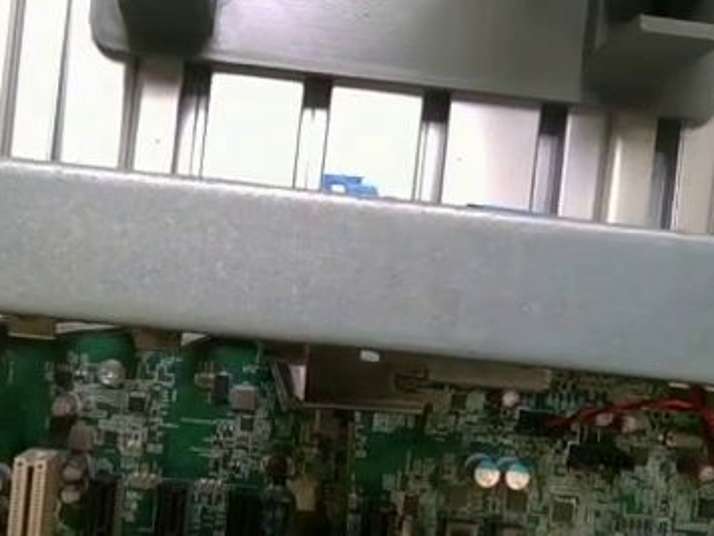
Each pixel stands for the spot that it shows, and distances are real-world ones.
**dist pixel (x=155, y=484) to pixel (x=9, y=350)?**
Approximately 5.9 cm.

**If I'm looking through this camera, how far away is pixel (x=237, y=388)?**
Approximately 23.4 cm.

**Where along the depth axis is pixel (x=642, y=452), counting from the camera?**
Approximately 24.7 cm.

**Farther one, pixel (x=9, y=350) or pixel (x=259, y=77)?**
Pixel (x=259, y=77).

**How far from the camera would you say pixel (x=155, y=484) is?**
Approximately 22.9 cm.

